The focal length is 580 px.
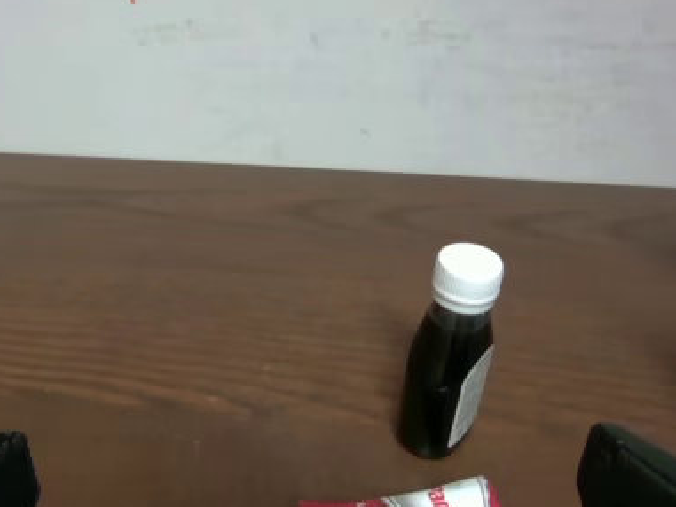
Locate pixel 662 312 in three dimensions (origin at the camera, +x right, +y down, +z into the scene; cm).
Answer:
(23.2, 4.3, 43.0)

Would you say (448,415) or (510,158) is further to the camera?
(510,158)

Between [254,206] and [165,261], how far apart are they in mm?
118

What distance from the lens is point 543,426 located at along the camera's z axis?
33.2 centimetres

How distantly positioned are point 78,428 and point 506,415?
0.239m

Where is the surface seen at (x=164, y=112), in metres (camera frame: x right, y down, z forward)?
(-0.179, -0.145, 0.579)

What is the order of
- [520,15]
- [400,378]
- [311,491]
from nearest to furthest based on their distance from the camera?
[311,491] → [400,378] → [520,15]

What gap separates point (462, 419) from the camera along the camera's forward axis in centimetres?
29.6

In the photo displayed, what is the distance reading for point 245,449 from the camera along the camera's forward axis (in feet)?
0.991

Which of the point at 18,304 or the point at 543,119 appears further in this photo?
the point at 543,119

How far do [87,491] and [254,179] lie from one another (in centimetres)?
37.3

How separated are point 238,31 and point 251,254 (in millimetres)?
219

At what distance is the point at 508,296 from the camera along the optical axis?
436mm

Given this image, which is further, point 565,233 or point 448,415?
point 565,233

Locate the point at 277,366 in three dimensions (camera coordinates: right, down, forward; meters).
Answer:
(-0.038, 0.070, 0.358)

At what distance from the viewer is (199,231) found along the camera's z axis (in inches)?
19.47

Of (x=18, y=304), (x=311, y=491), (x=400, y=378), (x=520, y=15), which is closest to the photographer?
(x=311, y=491)

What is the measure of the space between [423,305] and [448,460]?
135mm

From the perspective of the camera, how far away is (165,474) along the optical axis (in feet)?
0.933

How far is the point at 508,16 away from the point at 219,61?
0.877 ft

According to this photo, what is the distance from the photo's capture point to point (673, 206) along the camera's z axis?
1.908 feet

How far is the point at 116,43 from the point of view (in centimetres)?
54.1

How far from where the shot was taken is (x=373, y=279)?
1.466 ft
